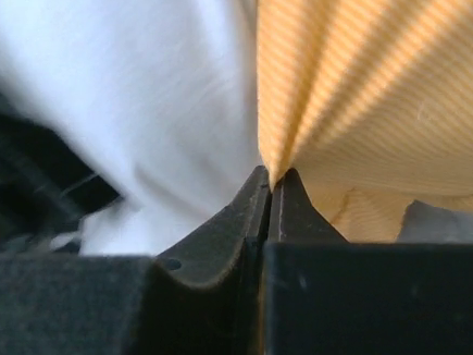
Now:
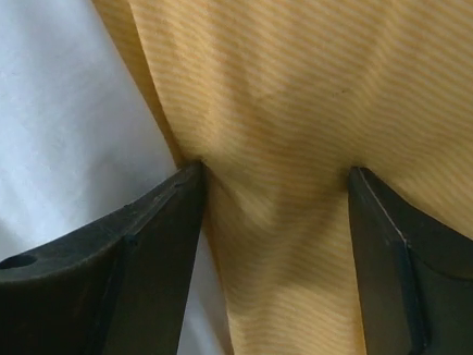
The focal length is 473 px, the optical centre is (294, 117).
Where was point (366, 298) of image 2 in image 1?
on the gripper
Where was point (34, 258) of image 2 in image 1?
on the gripper
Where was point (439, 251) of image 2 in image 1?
on the gripper
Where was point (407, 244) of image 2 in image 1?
on the gripper
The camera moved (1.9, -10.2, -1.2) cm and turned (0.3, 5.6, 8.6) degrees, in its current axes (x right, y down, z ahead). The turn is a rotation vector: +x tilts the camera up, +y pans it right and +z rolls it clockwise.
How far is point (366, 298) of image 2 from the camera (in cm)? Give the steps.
In image 1: it moves with the camera, so can't triangulate
Depth ≈ 10.5 cm
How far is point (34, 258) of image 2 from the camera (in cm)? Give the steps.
In image 1: it moves with the camera, so can't triangulate
Depth ≈ 7.7 cm
